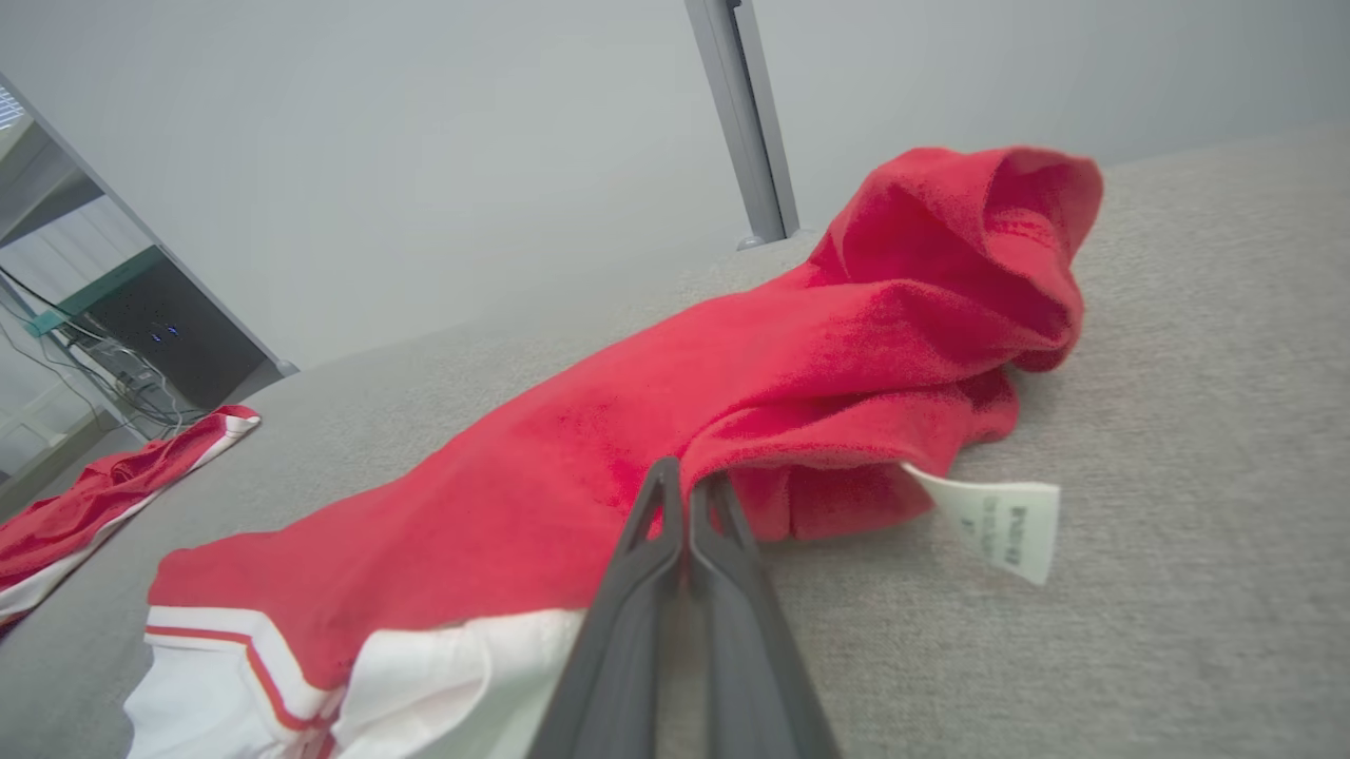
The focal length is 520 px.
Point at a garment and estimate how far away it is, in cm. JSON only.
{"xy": [823, 377], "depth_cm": 12.6}
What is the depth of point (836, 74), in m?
0.50
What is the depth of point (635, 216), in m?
0.67
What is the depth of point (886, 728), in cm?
11.7
